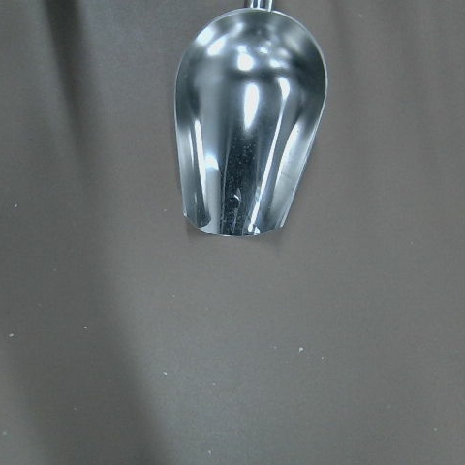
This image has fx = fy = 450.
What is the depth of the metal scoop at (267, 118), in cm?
29.2
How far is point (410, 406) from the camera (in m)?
0.340
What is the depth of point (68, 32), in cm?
32.2
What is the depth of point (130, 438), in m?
0.342
